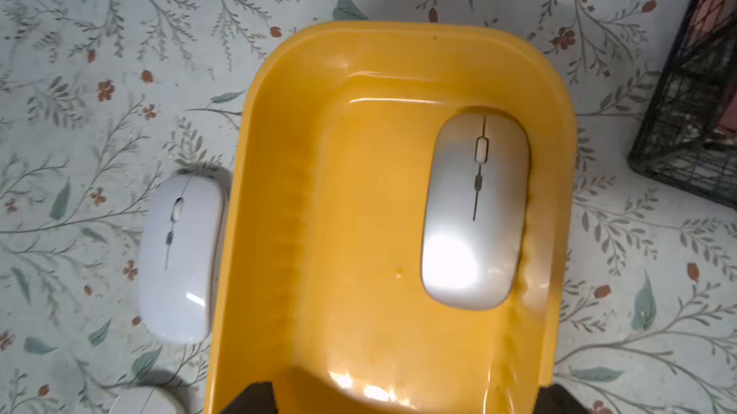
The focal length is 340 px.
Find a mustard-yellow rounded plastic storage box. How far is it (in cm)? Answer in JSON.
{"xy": [260, 234], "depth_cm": 19.4}
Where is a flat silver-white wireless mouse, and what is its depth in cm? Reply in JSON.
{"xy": [476, 209], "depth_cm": 19.2}
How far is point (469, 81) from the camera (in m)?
0.197
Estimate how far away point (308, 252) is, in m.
0.231
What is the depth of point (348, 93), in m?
0.224
